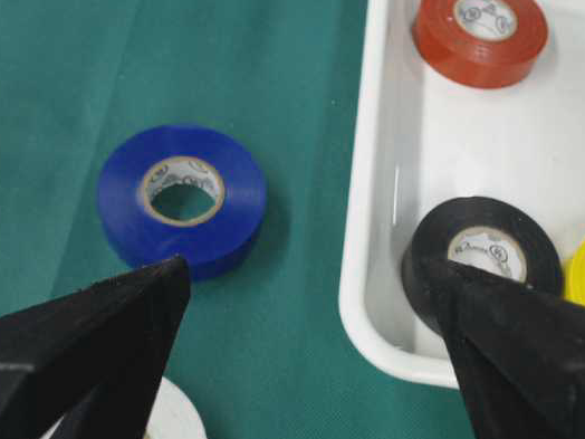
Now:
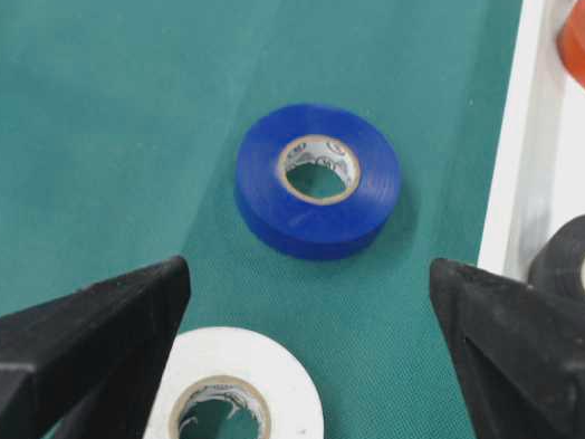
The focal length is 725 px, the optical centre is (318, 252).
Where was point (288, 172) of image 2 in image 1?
[154, 197]
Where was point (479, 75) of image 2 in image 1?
[339, 74]
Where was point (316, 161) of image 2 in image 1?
[183, 181]
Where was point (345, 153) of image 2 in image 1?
[208, 171]
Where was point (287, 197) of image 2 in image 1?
[153, 223]
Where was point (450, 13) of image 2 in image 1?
[305, 15]
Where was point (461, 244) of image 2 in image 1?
[335, 245]
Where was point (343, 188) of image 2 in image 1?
[210, 205]
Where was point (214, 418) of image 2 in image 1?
out of view
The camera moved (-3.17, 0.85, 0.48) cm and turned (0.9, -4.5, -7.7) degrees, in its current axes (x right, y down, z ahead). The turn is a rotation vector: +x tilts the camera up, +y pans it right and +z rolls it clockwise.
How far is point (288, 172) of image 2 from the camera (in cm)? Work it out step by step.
Same point in image 1: (154, 197)
Lens distortion: small
Without the rotation = (154, 197) rotated by (-0.9, 4.5, 7.7) degrees = (221, 192)
Disparity in x = 221 - 288 = -67 px
Pixels from centre = 221 - 318 = -97 px
Depth = (focal length · move right - pixels from centre · move ahead) / disparity = (725 · (-3.17) - (-97) · 0.48) / (-67) = (-2298.25 - (-46.56)) / (-67) = -2251.69 / (-67) = 33.6 cm
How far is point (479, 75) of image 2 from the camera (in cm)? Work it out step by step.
Same point in image 1: (339, 74)
Lens distortion: small
Without the rotation = (339, 74) rotated by (-0.9, 4.5, 7.7) degrees = (419, 93)
Disparity in x = 419 - 479 = -60 px
Pixels from centre = 419 - 318 = 101 px
Depth = (focal length · move right - pixels from centre · move ahead) / disparity = (725 · (-3.17) - 101 · 0.48) / (-60) = (-2298.25 - 48.48) / (-60) = -2346.73 / (-60) = 39.1 cm
